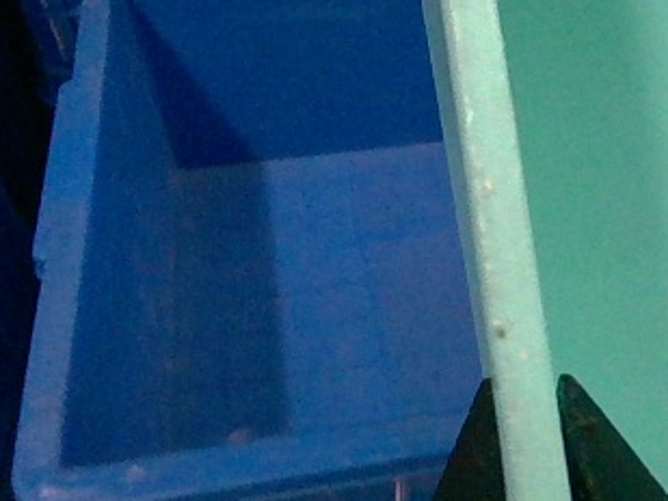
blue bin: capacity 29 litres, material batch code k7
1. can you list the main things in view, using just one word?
bin
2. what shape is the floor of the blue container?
it looks roughly rectangular.
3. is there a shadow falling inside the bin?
yes, there is
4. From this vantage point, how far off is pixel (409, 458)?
30.2 centimetres.
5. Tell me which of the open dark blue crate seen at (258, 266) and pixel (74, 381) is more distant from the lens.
The open dark blue crate seen at (258, 266).
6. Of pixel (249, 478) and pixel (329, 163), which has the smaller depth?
Pixel (249, 478).
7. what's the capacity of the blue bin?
the blue bin's capacity is 29 litres.
